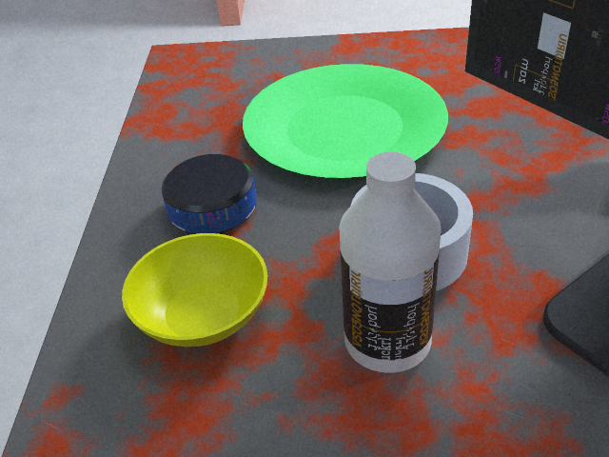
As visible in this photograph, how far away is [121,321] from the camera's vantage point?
563 mm

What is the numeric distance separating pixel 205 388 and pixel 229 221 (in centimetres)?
17.0

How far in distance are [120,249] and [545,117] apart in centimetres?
45.7

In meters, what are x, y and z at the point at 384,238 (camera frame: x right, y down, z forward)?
(0.050, 0.006, 0.430)

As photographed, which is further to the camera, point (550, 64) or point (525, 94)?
point (525, 94)

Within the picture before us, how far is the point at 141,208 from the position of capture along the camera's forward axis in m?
0.669

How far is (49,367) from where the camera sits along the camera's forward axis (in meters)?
0.533

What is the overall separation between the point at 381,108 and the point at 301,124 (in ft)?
0.298

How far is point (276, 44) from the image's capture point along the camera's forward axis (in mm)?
900

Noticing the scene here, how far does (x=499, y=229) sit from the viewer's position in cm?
61.3

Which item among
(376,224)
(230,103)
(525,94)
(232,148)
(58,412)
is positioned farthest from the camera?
(230,103)

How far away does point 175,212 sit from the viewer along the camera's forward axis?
0.622m

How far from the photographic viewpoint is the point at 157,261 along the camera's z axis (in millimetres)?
573

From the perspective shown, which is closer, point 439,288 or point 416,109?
point 439,288

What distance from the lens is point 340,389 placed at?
0.500 metres

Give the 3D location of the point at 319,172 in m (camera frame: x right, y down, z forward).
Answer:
(0.014, -0.053, 0.664)

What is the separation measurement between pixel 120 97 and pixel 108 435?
6.335ft

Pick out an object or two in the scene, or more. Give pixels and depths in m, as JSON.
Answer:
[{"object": "plate", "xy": [343, 119], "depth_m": 0.752}, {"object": "bowl", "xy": [195, 288], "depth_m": 0.578}]
